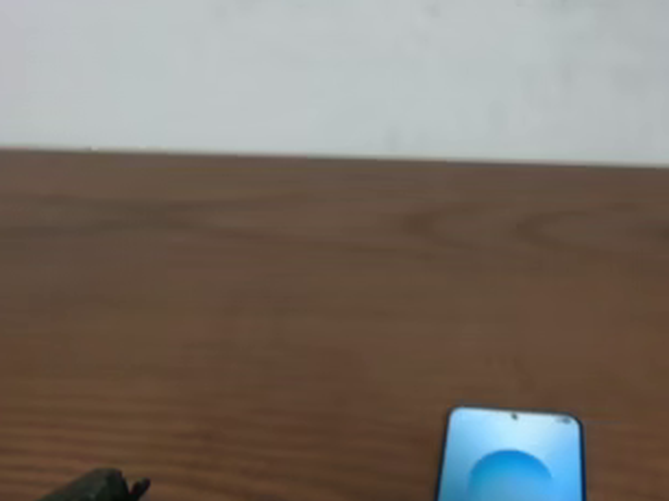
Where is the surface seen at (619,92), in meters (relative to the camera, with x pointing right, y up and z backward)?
(0.236, 0.131, -0.559)

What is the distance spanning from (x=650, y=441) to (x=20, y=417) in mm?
350

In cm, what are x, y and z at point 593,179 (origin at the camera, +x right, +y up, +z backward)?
(22.1, 6.1, -57.9)

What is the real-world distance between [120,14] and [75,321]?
0.256m

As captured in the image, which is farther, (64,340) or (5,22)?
(5,22)

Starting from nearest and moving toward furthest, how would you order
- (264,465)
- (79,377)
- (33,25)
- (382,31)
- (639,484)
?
1. (639,484)
2. (264,465)
3. (79,377)
4. (382,31)
5. (33,25)

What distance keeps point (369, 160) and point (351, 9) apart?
130mm

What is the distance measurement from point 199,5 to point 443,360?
1.126 feet

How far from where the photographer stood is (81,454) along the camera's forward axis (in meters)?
0.399

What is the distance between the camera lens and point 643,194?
55.5 centimetres

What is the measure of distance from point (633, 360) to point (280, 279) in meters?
0.242

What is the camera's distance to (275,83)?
1.988ft

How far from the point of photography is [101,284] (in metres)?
0.516

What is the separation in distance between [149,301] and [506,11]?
0.338 m

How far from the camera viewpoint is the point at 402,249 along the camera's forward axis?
0.522 meters

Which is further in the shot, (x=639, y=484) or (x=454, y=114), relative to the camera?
(x=454, y=114)

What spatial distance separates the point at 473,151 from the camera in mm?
613

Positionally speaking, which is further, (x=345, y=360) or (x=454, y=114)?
(x=454, y=114)

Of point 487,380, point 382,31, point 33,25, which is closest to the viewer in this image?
point 487,380

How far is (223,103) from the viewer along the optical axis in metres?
0.623

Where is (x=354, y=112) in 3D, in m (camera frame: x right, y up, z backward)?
(0.019, 0.117, -0.609)

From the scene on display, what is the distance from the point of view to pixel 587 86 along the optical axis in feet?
1.841

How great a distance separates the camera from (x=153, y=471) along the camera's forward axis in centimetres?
38.5
